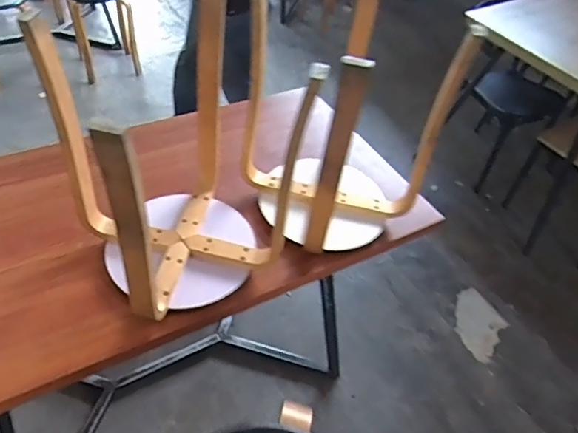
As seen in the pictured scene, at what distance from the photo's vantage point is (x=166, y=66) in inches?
108.47

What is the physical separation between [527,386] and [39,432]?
1580mm

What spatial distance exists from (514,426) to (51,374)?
1.449 m

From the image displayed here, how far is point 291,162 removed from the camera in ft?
2.353

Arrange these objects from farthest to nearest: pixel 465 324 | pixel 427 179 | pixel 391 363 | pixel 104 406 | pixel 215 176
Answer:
pixel 427 179 → pixel 465 324 → pixel 391 363 → pixel 104 406 → pixel 215 176

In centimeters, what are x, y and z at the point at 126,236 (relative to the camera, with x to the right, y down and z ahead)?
(-21.7, 2.6, 62.3)

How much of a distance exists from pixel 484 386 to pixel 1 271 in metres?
1.525

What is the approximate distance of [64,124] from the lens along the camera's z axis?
2.425 feet

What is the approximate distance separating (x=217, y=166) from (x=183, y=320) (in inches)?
13.70

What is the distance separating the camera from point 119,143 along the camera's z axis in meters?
0.497

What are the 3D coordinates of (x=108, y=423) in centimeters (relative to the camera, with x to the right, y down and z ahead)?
(-53.6, 61.5, 138.8)

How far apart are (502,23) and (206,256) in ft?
5.229

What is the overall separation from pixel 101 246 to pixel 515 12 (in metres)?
1.815

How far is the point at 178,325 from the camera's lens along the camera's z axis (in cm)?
83.7

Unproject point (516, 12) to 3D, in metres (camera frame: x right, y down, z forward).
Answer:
(0.901, -0.810, 1.894)

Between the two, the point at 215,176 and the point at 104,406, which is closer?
the point at 215,176

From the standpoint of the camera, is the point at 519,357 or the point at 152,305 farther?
the point at 519,357

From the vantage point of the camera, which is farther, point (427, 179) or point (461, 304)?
point (427, 179)

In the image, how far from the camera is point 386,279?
1.895m

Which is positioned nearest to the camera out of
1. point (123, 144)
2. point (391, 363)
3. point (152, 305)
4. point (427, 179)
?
point (123, 144)

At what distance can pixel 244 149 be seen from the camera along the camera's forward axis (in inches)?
39.42

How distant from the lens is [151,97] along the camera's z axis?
2681mm

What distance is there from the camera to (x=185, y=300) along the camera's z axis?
2.767 ft
